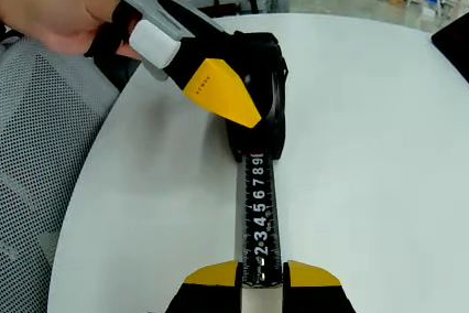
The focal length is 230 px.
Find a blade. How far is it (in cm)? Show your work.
Pixel: (258, 219)
Opposite edges: (244, 218), (276, 218)
Size in the image = 276 - 244 = 32 px
True size ≈ 2.1 cm
Distance = focal length * true size / size in the image = 230 * 2.1 / 32 = 15.1 cm
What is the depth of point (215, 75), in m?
0.130
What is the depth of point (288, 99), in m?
0.255
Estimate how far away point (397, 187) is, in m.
0.178
